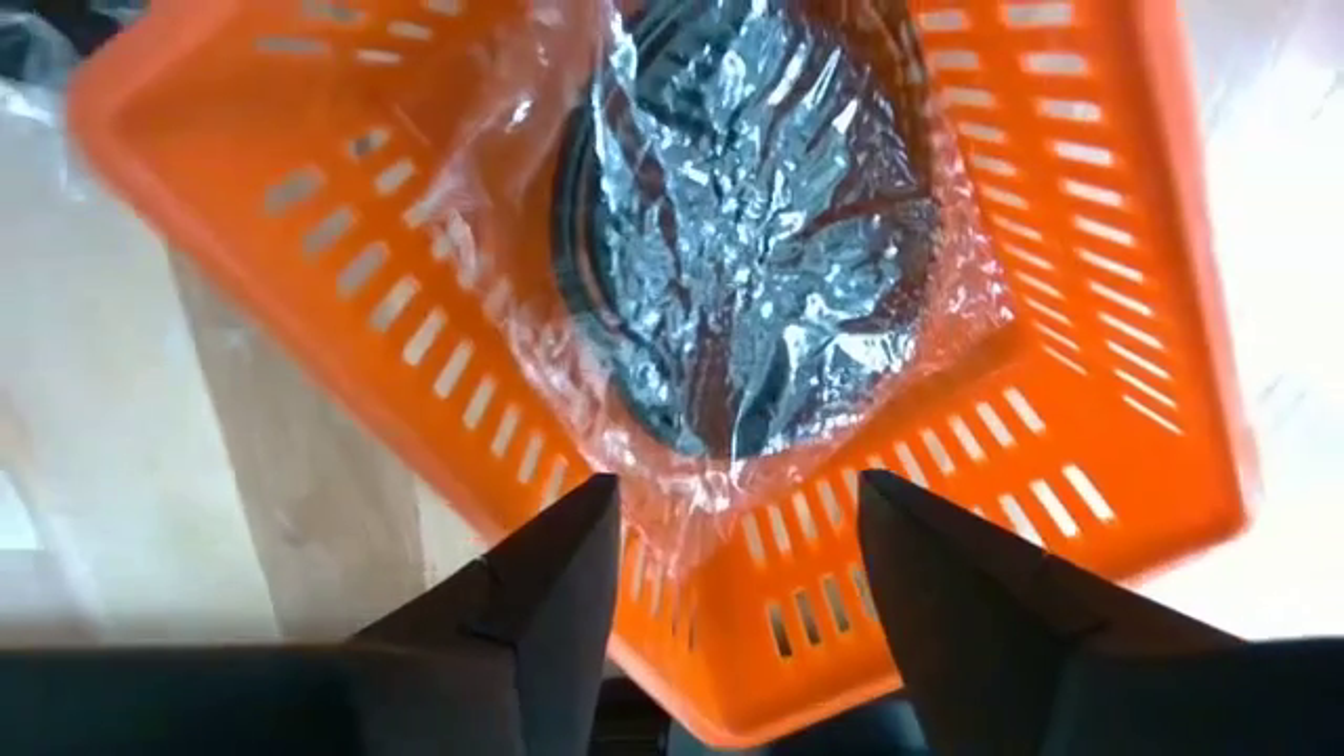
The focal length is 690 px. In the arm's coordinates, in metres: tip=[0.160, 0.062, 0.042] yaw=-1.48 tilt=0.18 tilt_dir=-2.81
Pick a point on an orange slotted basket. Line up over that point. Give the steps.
Orange slotted basket: pixel (1093, 358)
Where the gripper would land: (727, 364)
Error right in the picture ≈ 0.069 m
Error up in the picture ≈ 0.009 m
Picture right, in the arm's axes = (cos(yaw), sin(yaw)) = (cos(-1.48), sin(-1.48)) = (0.091, -0.996)
Picture up, in the arm's axes = (-sin(yaw), cos(yaw)) = (0.996, 0.091)
Move = error right * picture right + error up * picture up = 0.069 * (0.091, -0.996) + 0.009 * (0.996, 0.091) = (0.015, -0.068) m
Goal = tip + move = (0.160, 0.062) + (0.015, -0.068) = (0.175, -0.006) m
Length of the move = sqrt(0.015^2 + (-0.068)^2) = 0.070 m
Lined up already (within 0.02 m)? 0.070 >= 0.02, so no
